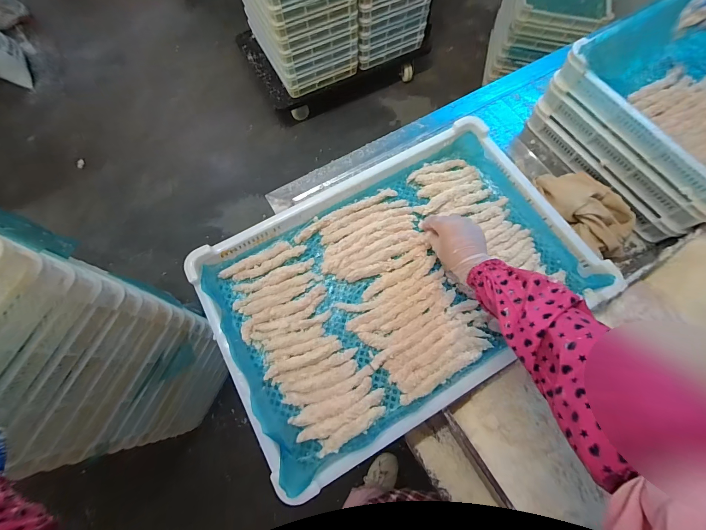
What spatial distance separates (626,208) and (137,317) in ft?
3.44

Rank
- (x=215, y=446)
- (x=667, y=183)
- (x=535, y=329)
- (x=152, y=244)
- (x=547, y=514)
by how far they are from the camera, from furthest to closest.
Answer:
(x=152, y=244), (x=215, y=446), (x=667, y=183), (x=547, y=514), (x=535, y=329)

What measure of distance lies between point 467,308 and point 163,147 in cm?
192.4

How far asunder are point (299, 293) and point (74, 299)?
42.6 cm

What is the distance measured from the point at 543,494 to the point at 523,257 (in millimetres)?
355

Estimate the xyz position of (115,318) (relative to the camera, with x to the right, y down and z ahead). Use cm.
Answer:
(-50.3, 11.3, 65.8)

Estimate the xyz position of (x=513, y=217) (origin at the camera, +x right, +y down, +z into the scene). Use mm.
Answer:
(301, -89, 583)

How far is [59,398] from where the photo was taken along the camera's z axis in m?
0.60

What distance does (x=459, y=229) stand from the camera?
450mm

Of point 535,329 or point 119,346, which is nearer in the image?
point 535,329

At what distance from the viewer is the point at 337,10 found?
1379mm

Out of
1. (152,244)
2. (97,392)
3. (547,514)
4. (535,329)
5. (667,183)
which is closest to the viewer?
(535,329)

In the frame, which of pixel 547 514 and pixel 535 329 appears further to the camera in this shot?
pixel 547 514

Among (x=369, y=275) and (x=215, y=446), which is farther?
(x=215, y=446)

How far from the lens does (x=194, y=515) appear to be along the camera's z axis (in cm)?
113.8

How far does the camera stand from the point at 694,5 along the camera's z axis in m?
0.54

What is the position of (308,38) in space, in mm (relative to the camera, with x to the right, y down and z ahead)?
(-203, -1038, 1425)

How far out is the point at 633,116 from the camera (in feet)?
1.81

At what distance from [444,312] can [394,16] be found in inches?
66.74

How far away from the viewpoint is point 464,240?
1.464 ft

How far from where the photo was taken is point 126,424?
0.82 meters

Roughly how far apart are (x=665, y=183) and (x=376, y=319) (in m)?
0.58

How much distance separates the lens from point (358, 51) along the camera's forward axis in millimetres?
1620
